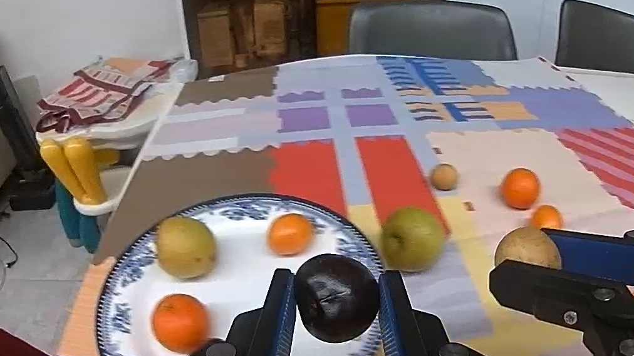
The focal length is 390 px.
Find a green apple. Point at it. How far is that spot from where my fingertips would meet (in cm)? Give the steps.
Where the fingertips would meet: at (336, 284), depth: about 13.1 cm
Green apple: at (411, 239), depth: about 26.5 cm
Forward = object depth - fingertip depth = 26.5 - 13.1 = 13.4 cm
Right of the fingertips: about 5.3 cm
Down from the fingertips: about 0.4 cm
Total distance = sqrt(forward^2 + right^2 + down^2) = sqrt(13.4^2 + 5.3^2 + 0.4^2) = 14.4 cm
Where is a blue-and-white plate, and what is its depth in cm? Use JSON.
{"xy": [122, 297], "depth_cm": 25.1}
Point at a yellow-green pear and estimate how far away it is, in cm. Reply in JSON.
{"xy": [185, 247], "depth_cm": 25.6}
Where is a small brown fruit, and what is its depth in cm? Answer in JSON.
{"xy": [445, 176], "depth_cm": 35.9}
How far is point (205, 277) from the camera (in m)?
0.279
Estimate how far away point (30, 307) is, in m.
1.008
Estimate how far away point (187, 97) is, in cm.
56.8
